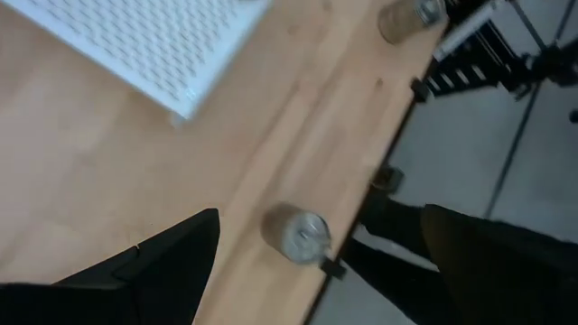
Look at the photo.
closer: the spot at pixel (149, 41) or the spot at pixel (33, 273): the spot at pixel (149, 41)
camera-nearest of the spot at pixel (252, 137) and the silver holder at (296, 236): the silver holder at (296, 236)
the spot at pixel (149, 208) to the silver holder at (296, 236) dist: 8.1in
